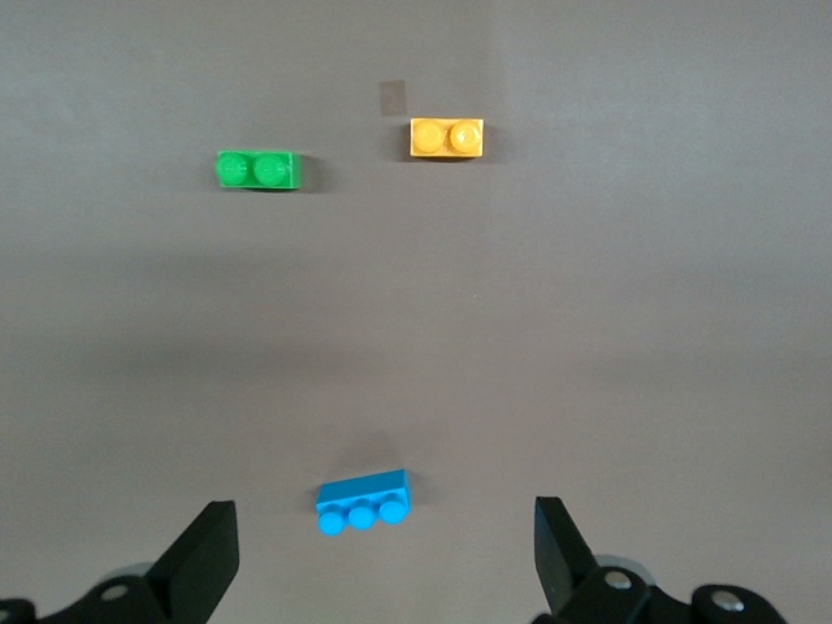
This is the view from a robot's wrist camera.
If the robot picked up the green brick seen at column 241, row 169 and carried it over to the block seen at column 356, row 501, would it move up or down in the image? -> down
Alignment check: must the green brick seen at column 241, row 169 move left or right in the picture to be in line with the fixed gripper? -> right
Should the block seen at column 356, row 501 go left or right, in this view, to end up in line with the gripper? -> right
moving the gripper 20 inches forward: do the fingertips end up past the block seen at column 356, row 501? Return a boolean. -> true
